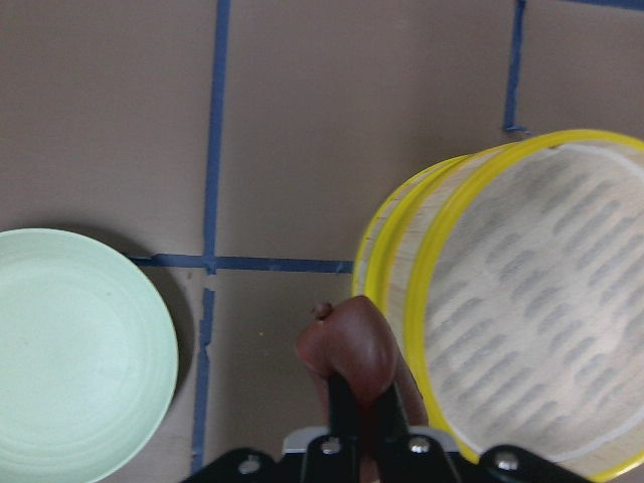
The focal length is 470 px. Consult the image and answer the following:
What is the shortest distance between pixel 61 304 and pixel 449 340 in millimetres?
290

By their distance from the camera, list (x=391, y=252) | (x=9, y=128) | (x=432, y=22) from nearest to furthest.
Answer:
(x=391, y=252) < (x=9, y=128) < (x=432, y=22)

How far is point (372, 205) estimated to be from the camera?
1.283 feet

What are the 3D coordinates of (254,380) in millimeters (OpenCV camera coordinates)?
(-58, 114, 387)

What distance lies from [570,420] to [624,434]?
3.4cm

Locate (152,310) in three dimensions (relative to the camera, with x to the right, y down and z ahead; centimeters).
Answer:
(-13.1, 5.1, 35.6)

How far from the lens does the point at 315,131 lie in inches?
15.05

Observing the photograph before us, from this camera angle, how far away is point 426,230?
0.271m

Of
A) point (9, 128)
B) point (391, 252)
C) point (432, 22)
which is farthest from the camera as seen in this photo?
point (432, 22)

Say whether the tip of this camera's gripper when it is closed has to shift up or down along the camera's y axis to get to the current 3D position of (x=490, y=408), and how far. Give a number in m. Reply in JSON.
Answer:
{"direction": "down", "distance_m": 0.053}

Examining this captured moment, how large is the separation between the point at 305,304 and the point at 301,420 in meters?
0.098

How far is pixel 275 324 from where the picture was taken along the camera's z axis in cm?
38.6

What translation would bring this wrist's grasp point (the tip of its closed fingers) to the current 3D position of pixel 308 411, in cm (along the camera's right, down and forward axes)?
(-2.6, 8.4, 23.3)

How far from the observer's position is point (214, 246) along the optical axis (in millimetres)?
377

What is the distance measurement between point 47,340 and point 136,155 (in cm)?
15.9

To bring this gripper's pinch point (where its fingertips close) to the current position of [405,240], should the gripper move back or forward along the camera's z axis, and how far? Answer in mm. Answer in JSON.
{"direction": "forward", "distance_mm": 134}

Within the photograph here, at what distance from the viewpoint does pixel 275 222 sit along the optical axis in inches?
15.03

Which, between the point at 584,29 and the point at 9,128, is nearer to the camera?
the point at 9,128

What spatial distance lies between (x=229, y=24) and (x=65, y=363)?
11.64 inches

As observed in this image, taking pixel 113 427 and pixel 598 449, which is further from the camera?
pixel 113 427

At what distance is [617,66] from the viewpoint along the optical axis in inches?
16.21

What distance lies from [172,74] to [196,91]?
0.86 inches

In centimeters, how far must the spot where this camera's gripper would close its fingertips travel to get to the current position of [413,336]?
10.8

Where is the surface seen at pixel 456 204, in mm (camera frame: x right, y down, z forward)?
(74, -22, 262)

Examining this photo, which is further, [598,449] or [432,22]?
[432,22]

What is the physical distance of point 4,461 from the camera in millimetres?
352

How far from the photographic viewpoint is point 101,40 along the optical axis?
1.177 feet
